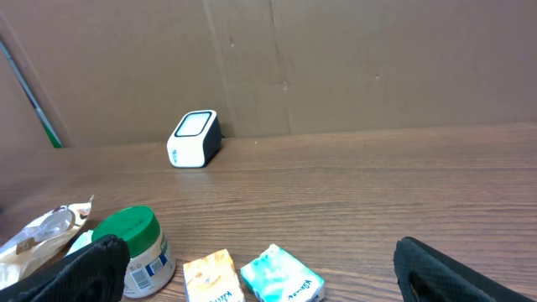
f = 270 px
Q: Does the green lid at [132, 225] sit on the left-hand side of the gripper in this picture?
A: Yep
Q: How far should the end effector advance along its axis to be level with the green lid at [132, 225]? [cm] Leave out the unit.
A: 16.2
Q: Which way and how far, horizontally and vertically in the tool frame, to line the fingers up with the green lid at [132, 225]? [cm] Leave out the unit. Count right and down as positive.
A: (-14.7, 12.7)
